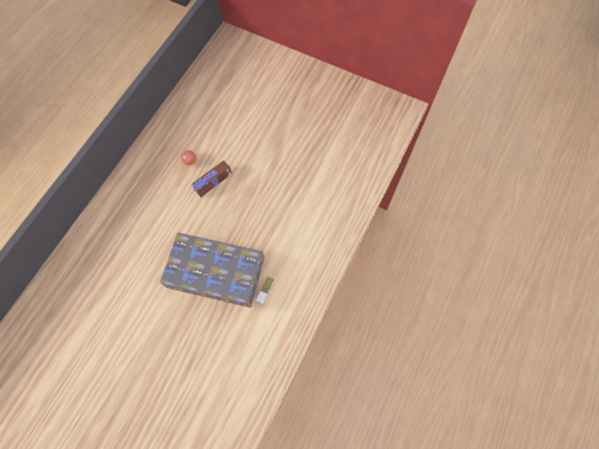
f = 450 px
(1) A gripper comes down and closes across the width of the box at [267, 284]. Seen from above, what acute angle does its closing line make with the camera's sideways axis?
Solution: 27°
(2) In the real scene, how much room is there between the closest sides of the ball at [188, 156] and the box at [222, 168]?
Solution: 60mm
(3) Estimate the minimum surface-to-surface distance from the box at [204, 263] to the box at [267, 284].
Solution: 8mm
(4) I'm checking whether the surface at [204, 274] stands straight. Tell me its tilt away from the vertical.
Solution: 90°
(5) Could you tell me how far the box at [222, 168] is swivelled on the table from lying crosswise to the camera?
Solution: 41°
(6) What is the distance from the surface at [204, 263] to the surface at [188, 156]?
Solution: 318mm
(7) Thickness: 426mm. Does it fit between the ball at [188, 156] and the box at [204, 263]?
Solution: No
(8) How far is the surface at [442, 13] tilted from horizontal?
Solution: 90°
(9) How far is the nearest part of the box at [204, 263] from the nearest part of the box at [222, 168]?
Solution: 127mm
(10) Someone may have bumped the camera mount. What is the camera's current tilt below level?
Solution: 69°
